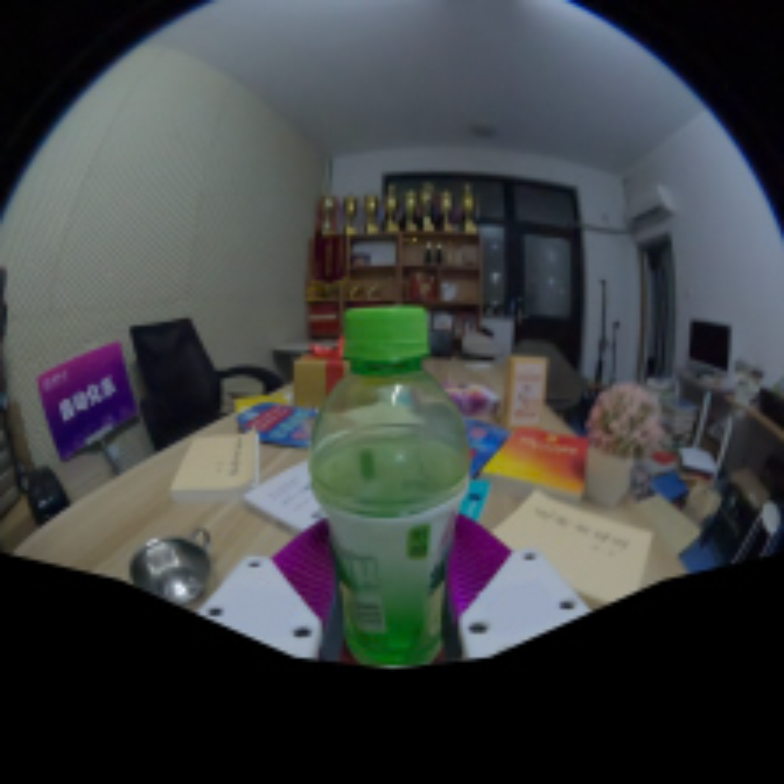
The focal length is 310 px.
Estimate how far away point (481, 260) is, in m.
2.744
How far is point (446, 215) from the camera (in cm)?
272.5
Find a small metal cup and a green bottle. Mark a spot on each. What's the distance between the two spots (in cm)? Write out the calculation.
Small metal cup: pixel (176, 568), depth ≈ 16.4 cm
Green bottle: pixel (390, 460), depth ≈ 8.6 cm
Offset across the image ≈ 21.5 cm
Depth offset = 16.4 - 8.6 = 7.8 cm
Distance = √(offset across the image² + depth offset²) = √(21.5² + 7.8²) = 22.9 cm
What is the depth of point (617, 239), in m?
2.576
